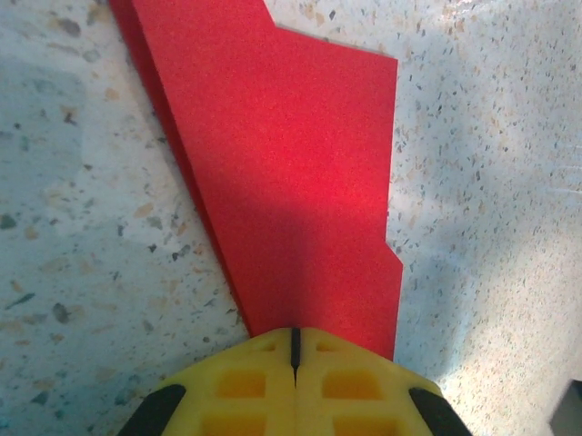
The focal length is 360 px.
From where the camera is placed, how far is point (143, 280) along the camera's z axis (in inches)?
2.63

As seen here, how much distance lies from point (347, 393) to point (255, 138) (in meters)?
0.06

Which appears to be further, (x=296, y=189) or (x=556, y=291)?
(x=556, y=291)

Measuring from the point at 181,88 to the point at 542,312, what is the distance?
30.7 centimetres

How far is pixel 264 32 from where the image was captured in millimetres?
72

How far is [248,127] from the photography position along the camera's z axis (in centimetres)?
7.3

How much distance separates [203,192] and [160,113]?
1.6 centimetres

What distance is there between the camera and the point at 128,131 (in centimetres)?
6.0

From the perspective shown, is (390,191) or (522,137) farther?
(522,137)

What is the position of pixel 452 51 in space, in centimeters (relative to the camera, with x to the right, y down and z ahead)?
(5.5, -5.7, 11.9)

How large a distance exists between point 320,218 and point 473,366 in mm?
157

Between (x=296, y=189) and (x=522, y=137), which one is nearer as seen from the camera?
(x=296, y=189)

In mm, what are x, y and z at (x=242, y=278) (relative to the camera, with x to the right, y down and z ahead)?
(-11, 14, 79)

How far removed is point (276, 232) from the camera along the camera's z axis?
8.3cm

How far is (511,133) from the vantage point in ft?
0.54

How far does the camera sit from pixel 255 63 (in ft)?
0.23

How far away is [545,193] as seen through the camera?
21.3 centimetres
